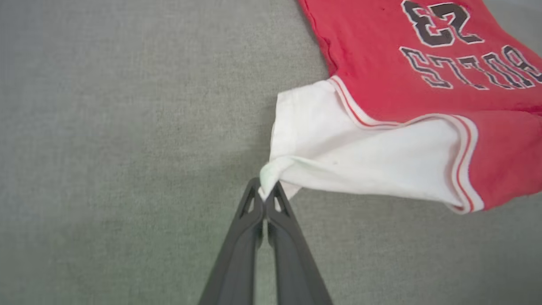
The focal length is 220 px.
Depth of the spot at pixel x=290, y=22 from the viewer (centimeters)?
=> 22.4
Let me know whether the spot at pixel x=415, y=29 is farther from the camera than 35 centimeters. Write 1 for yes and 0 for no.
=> 0
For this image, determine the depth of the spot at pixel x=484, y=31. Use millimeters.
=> 256
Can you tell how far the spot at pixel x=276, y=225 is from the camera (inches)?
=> 3.0
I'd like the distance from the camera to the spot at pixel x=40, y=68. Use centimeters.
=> 17.4
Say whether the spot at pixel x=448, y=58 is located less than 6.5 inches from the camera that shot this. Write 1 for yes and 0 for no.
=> 0
